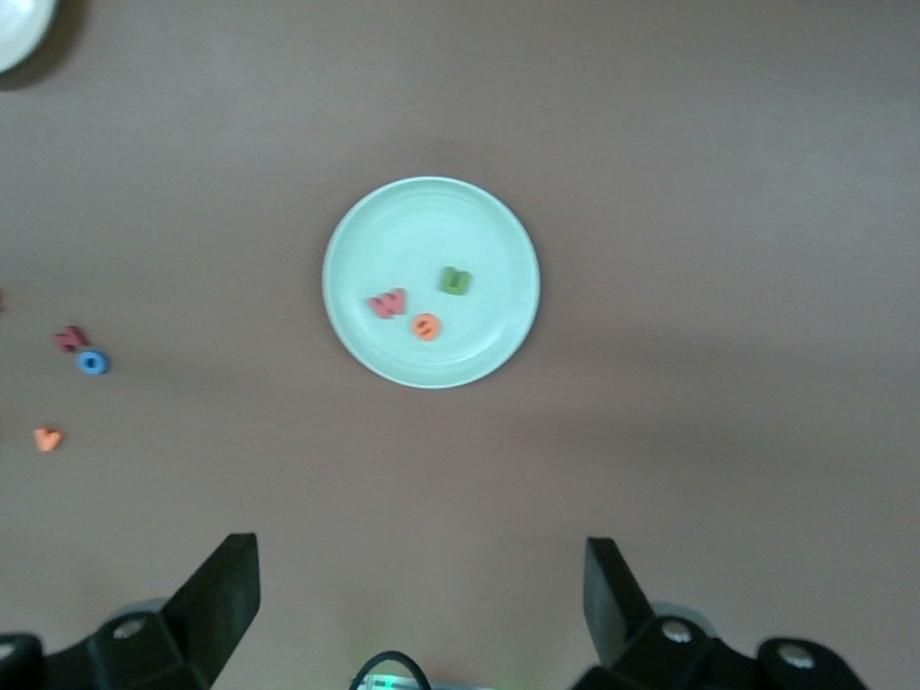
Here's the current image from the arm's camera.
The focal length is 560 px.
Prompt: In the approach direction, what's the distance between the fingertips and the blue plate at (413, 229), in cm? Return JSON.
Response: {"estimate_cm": 37.6}

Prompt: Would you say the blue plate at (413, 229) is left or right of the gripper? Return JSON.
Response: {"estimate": "left"}

